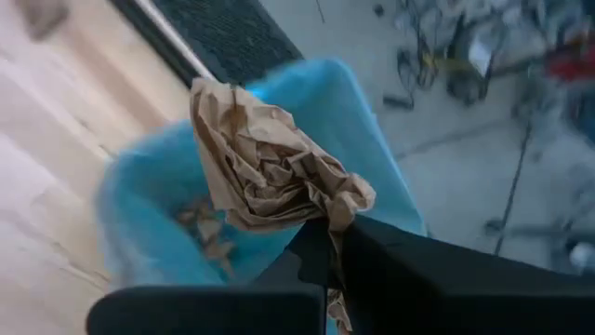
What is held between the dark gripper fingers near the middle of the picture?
Crumpled brown paper
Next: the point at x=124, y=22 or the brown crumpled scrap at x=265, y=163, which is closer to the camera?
brown crumpled scrap at x=265, y=163
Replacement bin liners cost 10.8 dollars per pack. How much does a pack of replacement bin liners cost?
A pack costs 10.8 dollars.
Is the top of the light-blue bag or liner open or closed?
The top of it is open.
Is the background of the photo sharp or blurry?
The background is blurry.
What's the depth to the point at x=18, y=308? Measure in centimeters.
28.4
